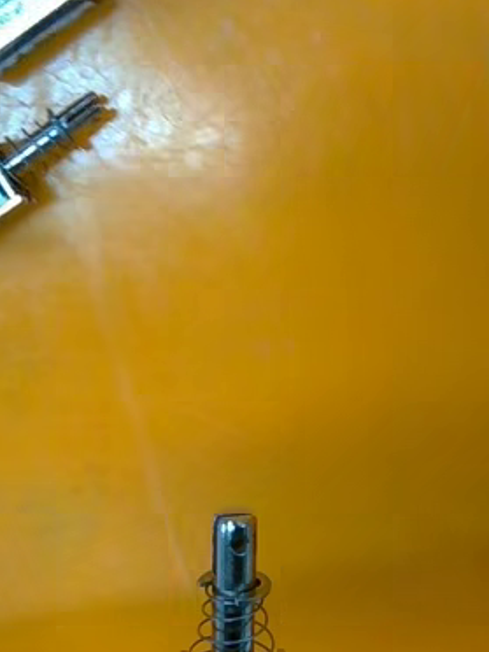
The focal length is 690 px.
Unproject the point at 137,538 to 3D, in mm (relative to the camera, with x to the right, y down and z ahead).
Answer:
(-28, 57, 179)

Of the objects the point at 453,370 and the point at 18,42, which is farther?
the point at 453,370

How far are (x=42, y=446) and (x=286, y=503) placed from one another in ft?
0.21

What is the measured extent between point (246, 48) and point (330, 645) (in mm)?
154

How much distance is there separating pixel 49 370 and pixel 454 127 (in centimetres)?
10.8

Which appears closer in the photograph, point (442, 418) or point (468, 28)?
point (468, 28)

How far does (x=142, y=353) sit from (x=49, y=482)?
0.04m

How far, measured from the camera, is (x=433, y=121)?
151 millimetres

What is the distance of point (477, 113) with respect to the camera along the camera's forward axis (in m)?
0.15

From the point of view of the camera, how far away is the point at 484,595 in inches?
7.15

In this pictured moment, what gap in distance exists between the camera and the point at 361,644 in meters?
0.19

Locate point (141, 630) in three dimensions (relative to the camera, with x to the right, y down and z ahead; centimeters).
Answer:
(-2.9, 8.5, 18.6)

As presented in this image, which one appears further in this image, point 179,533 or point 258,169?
point 179,533

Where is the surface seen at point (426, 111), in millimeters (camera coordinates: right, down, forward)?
(39, -45, 151)

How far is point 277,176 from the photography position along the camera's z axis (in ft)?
0.51

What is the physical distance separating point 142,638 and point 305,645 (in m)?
0.05

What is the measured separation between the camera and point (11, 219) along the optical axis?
0.517ft

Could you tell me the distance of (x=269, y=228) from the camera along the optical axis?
0.16 meters

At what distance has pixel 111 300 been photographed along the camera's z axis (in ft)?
0.53

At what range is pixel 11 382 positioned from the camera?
16.8 centimetres

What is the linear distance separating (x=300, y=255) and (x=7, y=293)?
69mm
